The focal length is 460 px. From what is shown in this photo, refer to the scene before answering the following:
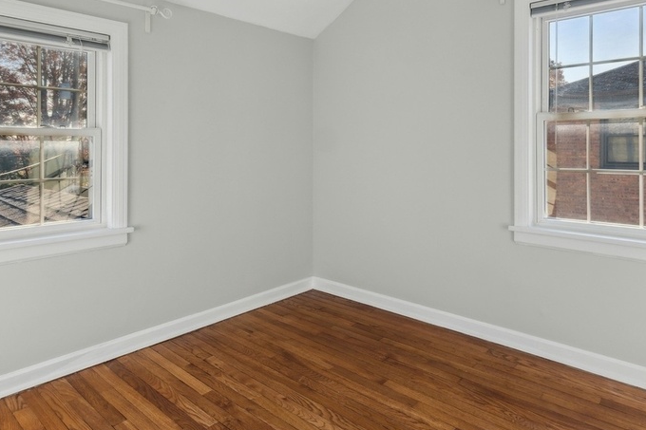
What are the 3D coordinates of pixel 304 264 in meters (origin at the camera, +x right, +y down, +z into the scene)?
(-0.14, 0.38, 4.06)

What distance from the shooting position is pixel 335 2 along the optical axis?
3.41m

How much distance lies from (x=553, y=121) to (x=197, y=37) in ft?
7.87

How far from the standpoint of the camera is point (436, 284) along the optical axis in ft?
10.6

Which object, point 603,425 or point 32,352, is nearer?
point 603,425

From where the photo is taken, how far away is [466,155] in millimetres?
2931

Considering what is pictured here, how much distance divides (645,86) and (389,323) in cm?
219

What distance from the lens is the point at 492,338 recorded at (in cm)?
297

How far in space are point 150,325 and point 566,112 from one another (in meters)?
2.90

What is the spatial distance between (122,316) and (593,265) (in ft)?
9.16

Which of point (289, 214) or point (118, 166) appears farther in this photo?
point (289, 214)

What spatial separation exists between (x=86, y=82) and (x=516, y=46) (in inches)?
103

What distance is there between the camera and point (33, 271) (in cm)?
264

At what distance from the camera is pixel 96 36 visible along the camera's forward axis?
268 centimetres

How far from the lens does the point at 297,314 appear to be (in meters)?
3.55

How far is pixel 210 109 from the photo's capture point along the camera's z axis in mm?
3221

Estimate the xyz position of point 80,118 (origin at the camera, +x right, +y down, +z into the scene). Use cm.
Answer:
(-144, -61, 279)

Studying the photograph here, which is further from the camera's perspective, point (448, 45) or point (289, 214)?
point (289, 214)

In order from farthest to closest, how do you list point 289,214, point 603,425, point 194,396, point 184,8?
point 289,214 > point 184,8 > point 194,396 > point 603,425

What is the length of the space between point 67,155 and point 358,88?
79.9 inches

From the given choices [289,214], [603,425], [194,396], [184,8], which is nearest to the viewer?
[603,425]

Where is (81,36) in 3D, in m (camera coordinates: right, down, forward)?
(-1.39, -1.06, 2.63)

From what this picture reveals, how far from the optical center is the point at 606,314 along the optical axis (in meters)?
2.47
